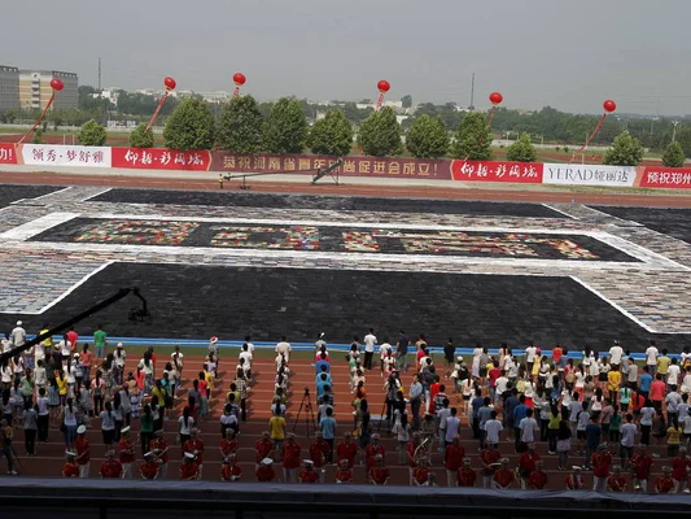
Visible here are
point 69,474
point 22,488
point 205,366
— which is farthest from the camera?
point 205,366

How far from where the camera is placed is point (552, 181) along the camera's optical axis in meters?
70.5

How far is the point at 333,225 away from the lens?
4619 centimetres

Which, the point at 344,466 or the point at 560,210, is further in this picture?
the point at 560,210

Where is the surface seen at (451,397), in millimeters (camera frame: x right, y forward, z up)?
(2712, 20163, -3522)

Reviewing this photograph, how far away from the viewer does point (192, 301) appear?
2847cm

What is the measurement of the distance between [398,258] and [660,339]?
1417cm

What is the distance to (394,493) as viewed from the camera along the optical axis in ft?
28.0

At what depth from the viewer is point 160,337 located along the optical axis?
24.2m

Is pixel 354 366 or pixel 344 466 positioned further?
pixel 354 366

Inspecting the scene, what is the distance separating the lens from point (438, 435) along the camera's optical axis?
16.6 meters

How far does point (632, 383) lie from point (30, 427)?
13.8 m

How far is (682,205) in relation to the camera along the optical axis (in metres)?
61.6

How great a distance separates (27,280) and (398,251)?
17.4 m

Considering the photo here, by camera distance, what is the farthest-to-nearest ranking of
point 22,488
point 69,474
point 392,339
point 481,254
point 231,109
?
point 231,109 > point 481,254 > point 392,339 > point 69,474 > point 22,488

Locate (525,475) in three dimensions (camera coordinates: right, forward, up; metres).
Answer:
(3.03, 13.27, -3.62)

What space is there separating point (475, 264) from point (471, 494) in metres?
28.8

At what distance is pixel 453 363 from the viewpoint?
22258mm

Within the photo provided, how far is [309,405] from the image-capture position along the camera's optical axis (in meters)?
16.8

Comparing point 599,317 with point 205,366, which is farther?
point 599,317

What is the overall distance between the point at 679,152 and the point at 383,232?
45.9 meters

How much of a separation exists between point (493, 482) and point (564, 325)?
1455 centimetres

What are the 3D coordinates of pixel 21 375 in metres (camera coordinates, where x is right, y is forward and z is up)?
(-7.31, 17.79, -2.62)
